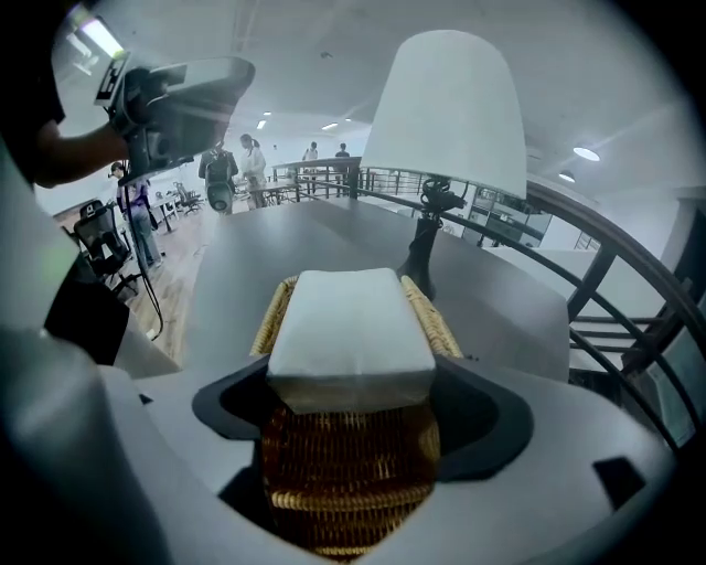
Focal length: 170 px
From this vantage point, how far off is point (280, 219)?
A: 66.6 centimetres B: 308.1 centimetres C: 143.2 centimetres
A
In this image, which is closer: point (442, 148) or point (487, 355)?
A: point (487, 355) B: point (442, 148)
B
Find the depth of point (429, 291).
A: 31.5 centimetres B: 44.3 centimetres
A
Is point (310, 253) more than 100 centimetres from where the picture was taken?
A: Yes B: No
B
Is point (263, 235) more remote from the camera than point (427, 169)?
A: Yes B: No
A
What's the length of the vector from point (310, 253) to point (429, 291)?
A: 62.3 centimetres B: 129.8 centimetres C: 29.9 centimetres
C
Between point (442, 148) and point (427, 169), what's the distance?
2.3 centimetres.
